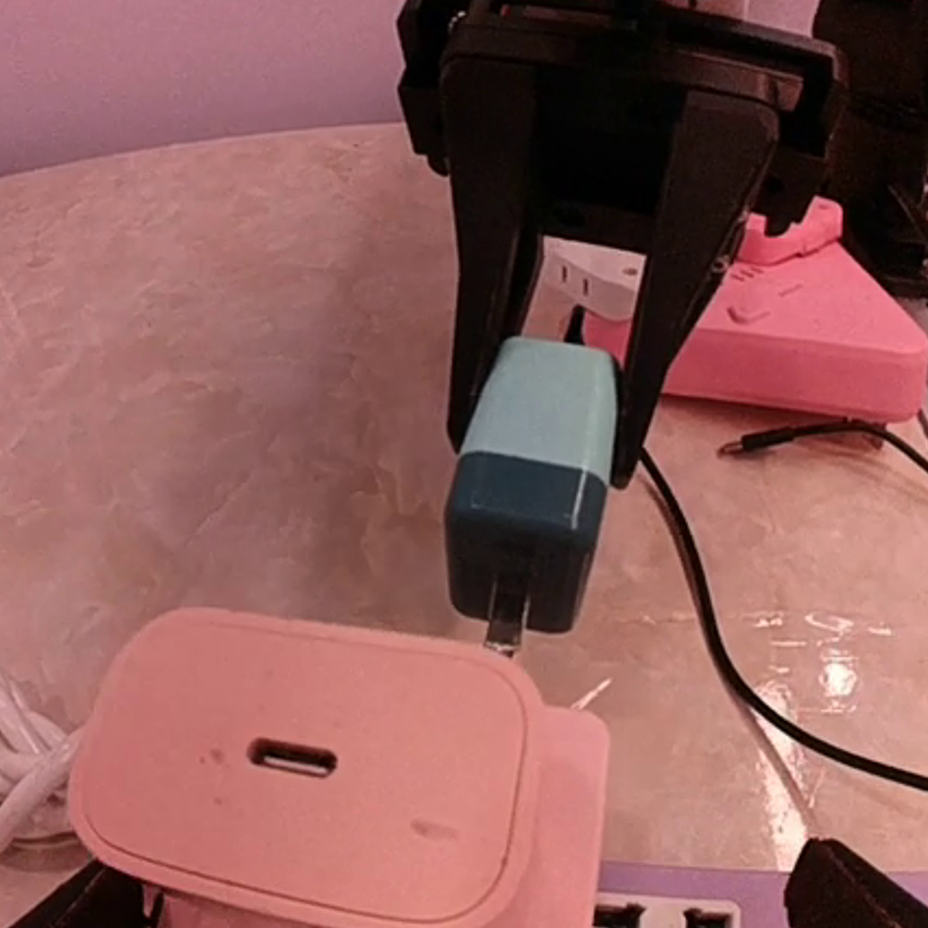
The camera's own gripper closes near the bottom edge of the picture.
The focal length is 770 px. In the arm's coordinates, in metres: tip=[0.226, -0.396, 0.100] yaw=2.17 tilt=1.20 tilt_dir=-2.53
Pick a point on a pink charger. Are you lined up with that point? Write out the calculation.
Pink charger: pixel (359, 811)
Going straight down, the gripper lands at: (465, 900)
Gap right in the image ≈ -0.006 m
Gap up in the image ≈ -0.003 m
Image right, in the arm's axes = (cos(yaw), sin(yaw)) = (cos(2.17), sin(2.17)) = (-0.564, 0.826)
Image up, in the arm's axes = (-sin(yaw), cos(yaw)) = (-0.826, -0.564)
Move = gap right × image right + gap up × image up = -0.006 × (-0.564, 0.826) + (-0.003) × (-0.826, -0.564) = (0.006, -0.003) m
Target = tip + move = (0.226, -0.396) + (0.006, -0.003) = (0.232, -0.399) m
Length of the move = √(0.006² + (-0.003)²) = 0.007 m
Lined up (within 0.02 m)? 0.007 < 0.02, so yes
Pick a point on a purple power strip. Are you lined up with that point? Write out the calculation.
Purple power strip: pixel (756, 889)
Going straight down, the gripper lands at: (465, 900)
Gap right in the image ≈ 0.059 m
Gap up in the image ≈ 0.012 m
Image right, in the arm's axes = (cos(yaw), sin(yaw)) = (cos(2.17), sin(2.17)) = (-0.564, 0.826)
Image up, in the arm's axes = (-sin(yaw), cos(yaw)) = (-0.826, -0.564)
Move = gap right × image right + gap up × image up = 0.059 × (-0.564, 0.826) + 0.012 × (-0.826, -0.564) = (-0.043, 0.042) m
Target = tip + move = (0.226, -0.396) + (-0.043, 0.042) = (0.183, -0.354) m
Length of the move = √((-0.043)² + 0.042²) = 0.060 m
Lined up (within 0.02 m)? 0.060 ≥ 0.02, so no
